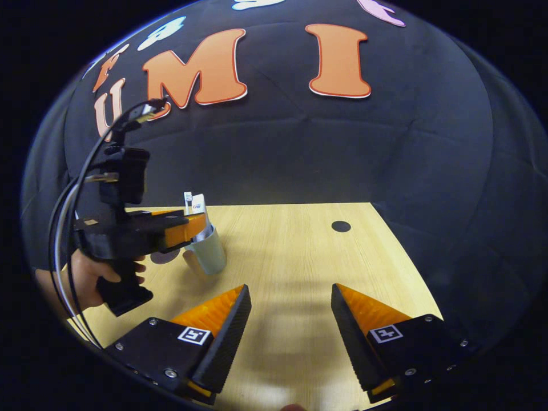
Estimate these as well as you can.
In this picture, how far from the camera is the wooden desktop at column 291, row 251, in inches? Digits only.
15.4
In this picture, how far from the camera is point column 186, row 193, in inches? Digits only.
13.7
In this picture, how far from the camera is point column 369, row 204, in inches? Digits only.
21.7
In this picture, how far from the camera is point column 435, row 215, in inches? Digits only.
17.7
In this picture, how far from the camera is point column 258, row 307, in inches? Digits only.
10.2
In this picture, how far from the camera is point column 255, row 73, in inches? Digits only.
13.4
